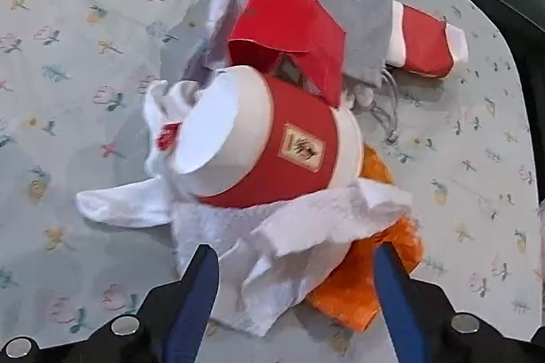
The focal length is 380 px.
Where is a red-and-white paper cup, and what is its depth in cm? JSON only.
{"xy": [256, 141], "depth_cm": 15.0}
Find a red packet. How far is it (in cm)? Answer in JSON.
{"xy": [284, 20], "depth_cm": 20.3}
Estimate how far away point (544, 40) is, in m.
0.833
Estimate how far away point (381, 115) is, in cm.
29.1
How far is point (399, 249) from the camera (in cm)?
20.4
